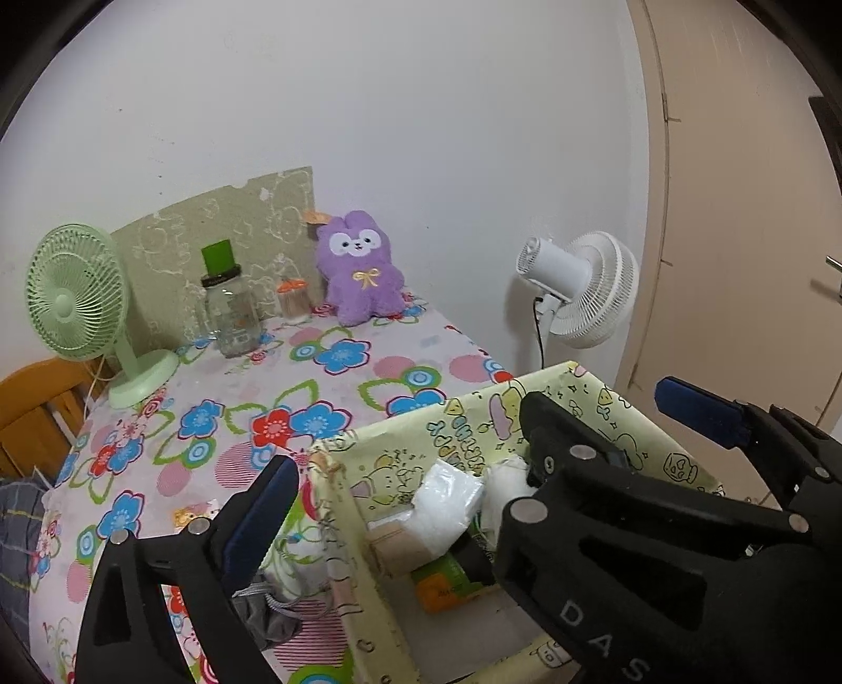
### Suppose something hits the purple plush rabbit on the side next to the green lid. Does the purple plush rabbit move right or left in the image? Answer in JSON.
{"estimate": "right"}

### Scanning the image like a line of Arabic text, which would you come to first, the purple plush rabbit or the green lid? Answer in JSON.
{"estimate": "the purple plush rabbit"}

